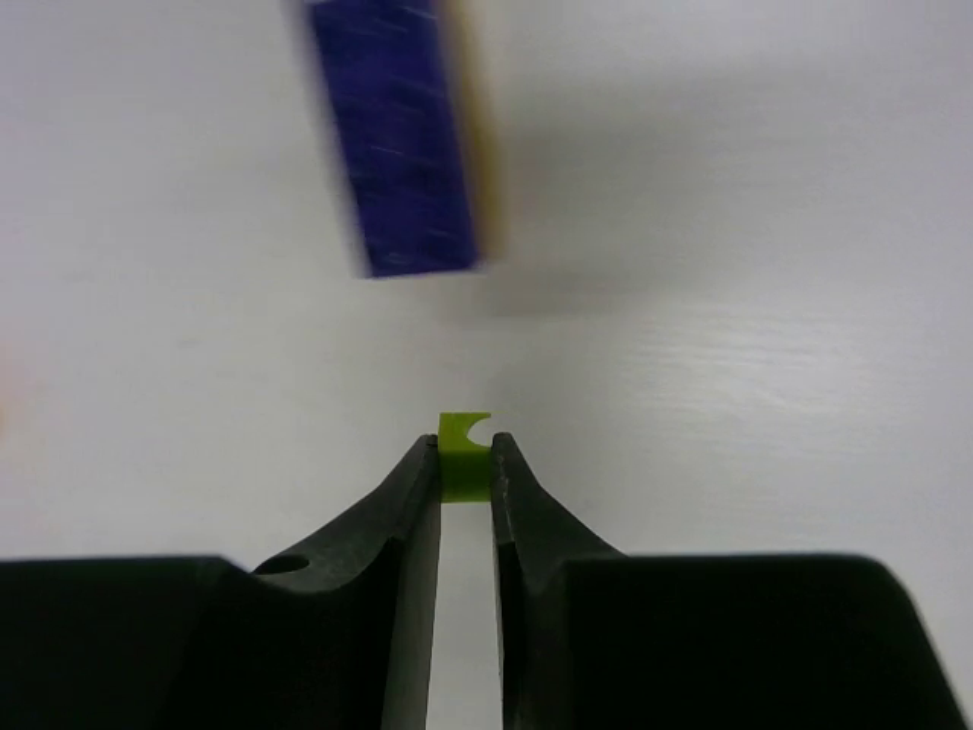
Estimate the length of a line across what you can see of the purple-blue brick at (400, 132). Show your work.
Actual size ≈ 2.5 cm
Endpoints: (341, 142), (455, 123)
Apparent size = √((455 − 341)² + (142 − 123)²) = 116 px
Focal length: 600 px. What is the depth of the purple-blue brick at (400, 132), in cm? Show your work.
Distance = focal length × actual size / apparent size = 600 × 2.5 / 116 = 12.9 cm
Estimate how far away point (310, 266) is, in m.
0.18
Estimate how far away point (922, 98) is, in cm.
12.7
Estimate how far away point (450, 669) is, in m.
0.26
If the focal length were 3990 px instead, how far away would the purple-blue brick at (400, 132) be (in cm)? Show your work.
Distance = focal length × actual size / apparent size = 3990 × 2.5 / 116 = 86.0 cm
